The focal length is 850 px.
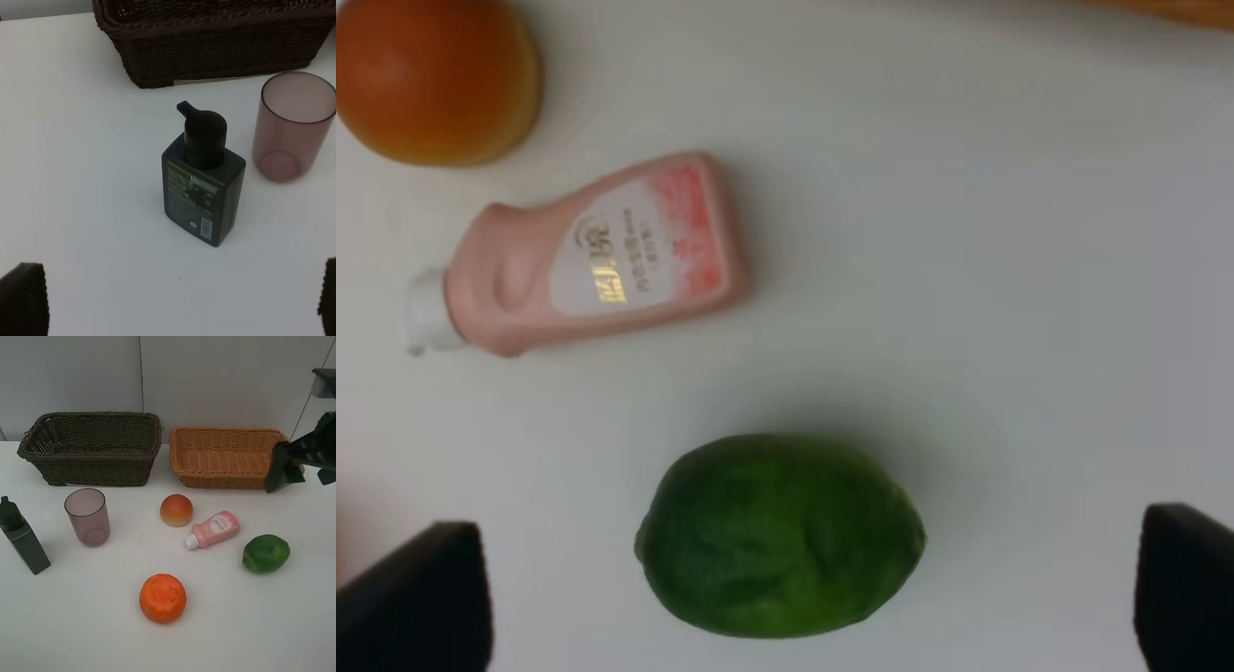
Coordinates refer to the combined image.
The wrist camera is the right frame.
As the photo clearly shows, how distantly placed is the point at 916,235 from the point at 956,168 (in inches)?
1.09

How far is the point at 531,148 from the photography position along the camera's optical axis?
0.311 m

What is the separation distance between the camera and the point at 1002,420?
0.972 feet

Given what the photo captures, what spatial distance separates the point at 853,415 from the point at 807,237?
6.6 centimetres

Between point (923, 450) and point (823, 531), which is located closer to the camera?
point (823, 531)

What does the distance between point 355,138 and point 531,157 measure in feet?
0.216

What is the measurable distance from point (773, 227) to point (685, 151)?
0.042 metres

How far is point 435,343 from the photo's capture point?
11.92 inches

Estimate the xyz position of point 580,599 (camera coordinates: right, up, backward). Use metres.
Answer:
(-0.073, -0.093, -0.305)

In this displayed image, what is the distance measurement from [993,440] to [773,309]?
8.9 cm

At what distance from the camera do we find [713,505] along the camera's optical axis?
246mm

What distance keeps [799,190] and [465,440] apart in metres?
0.149

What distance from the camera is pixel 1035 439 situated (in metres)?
0.295

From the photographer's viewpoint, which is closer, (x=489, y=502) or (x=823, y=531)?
(x=823, y=531)

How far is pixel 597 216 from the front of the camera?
281mm

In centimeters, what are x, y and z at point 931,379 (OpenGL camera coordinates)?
(5.0, -1.5, -29.8)

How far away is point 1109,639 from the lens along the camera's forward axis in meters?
0.292

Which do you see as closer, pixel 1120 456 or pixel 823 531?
pixel 823 531

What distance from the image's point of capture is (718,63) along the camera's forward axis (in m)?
0.309

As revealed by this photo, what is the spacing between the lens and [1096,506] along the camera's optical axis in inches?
11.54

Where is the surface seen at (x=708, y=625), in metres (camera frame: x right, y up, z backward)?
(-0.023, -0.083, -0.246)
